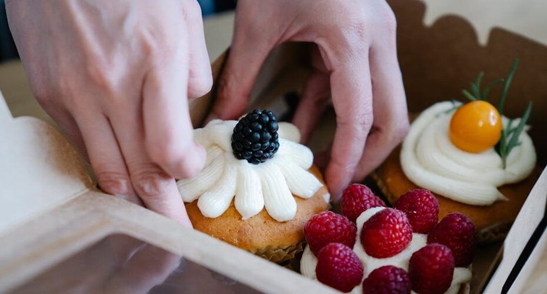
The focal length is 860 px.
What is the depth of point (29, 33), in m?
0.325
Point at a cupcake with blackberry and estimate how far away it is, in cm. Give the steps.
Pixel: (254, 186)
Edge pixels: (225, 121), (289, 259)
Span in pixels = √((289 − 225)² + (259 − 121)²) = 152 px
True span ≈ 6.5 cm
Depth = focal length × true span ÷ span in pixels = 860 × 6.5 ÷ 152 = 36.8 cm
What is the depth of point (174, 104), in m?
0.305
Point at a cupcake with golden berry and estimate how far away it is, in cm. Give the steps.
Pixel: (466, 159)
Edge pixels: (390, 156), (535, 163)
Span in pixels = √((535 − 390)² + (163 − 156)²) = 145 px
True span ≈ 7.0 cm
Depth = focal length × true span ÷ span in pixels = 860 × 7.0 ÷ 145 = 41.5 cm
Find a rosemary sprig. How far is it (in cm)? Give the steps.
Pixel: (507, 129)
Edge pixels: (483, 72), (506, 163)
Span in pixels = √((506 − 483)² + (163 − 72)²) = 94 px
True span ≈ 4.7 cm
Depth = focal length × true span ÷ span in pixels = 860 × 4.7 ÷ 94 = 43.0 cm
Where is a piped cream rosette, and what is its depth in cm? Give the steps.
Pixel: (250, 176)
Edge pixels: (179, 180), (322, 184)
Span in pixels = √((322 − 179)² + (184 − 180)²) = 143 px
True span ≈ 6.1 cm
Depth = focal length × true span ÷ span in pixels = 860 × 6.1 ÷ 143 = 36.7 cm
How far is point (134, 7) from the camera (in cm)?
31.6
